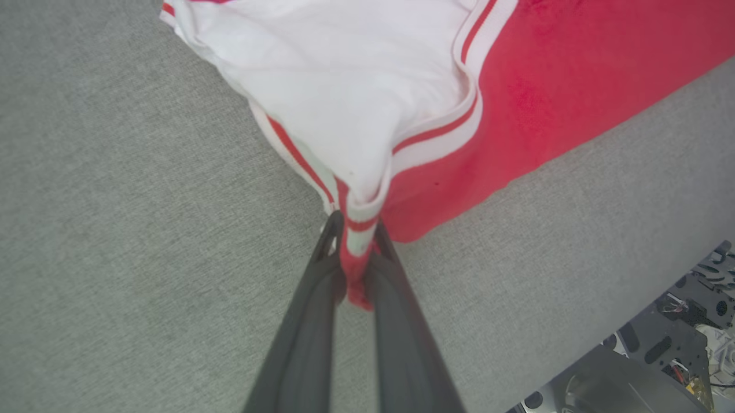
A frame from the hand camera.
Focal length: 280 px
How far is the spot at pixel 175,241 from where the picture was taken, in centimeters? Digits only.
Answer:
14.3
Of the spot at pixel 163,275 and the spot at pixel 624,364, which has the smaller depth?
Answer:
spot at pixel 163,275
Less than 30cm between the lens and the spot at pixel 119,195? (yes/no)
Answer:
Yes.
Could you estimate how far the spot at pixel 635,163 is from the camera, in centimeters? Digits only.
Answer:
17.7
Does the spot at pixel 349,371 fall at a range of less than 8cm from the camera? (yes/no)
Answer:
No.
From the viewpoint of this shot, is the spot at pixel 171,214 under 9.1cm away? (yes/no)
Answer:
No.
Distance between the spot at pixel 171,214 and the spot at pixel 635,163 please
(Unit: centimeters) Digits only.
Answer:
27.7
